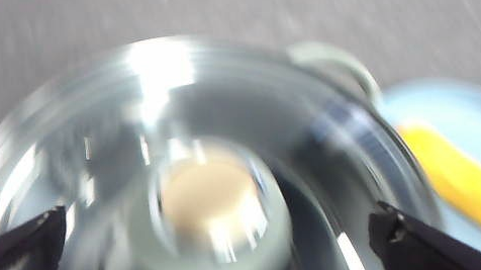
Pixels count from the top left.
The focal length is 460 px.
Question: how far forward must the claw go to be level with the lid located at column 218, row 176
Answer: 1.8 inches

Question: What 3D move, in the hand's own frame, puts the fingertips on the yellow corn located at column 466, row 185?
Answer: 7.6 inches to the right, 3.9 inches down and 8.2 inches forward

